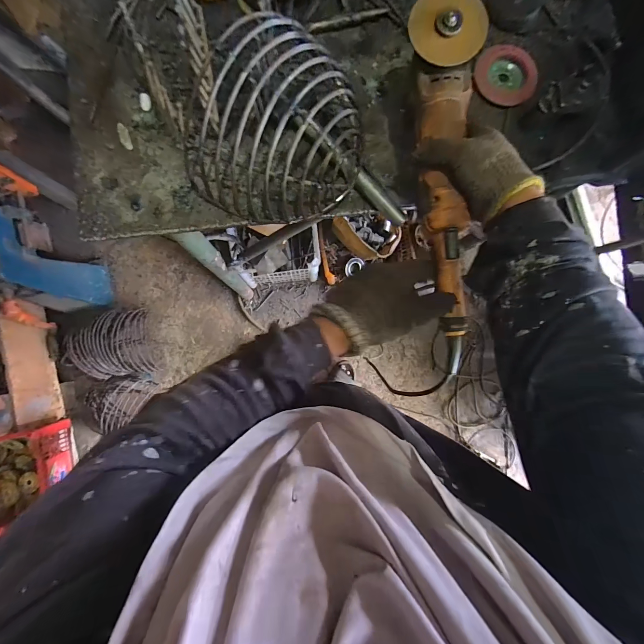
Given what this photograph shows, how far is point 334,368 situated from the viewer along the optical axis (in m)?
1.299

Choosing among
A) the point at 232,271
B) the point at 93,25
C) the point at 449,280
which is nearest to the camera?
the point at 449,280

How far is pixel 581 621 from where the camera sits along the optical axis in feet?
0.453

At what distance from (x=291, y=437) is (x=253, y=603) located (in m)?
0.143

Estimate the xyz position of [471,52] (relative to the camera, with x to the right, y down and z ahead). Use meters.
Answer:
(0.163, -0.293, 0.332)

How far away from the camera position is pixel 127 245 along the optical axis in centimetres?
128.9

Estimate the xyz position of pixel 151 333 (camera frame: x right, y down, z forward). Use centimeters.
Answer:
(-72.1, 4.8, 128.6)

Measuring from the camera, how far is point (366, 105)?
18.10 inches

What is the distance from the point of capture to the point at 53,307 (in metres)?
1.137

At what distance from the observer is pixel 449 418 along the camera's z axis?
4.295 feet

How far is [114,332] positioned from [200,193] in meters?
0.984

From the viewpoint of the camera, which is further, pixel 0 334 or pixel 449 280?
pixel 0 334

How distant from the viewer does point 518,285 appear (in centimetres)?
30.0

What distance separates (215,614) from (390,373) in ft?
4.053

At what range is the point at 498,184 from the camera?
1.043ft

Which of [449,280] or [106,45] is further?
[106,45]

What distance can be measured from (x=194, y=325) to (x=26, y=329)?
54.6cm

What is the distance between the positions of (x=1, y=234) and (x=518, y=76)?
1.322 metres

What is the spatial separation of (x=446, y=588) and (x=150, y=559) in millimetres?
149

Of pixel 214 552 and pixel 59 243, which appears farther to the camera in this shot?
pixel 59 243

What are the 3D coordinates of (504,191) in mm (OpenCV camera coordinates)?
(190, -136, 317)

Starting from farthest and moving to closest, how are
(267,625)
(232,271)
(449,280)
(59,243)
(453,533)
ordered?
(59,243), (232,271), (449,280), (453,533), (267,625)

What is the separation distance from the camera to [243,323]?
51.18 inches
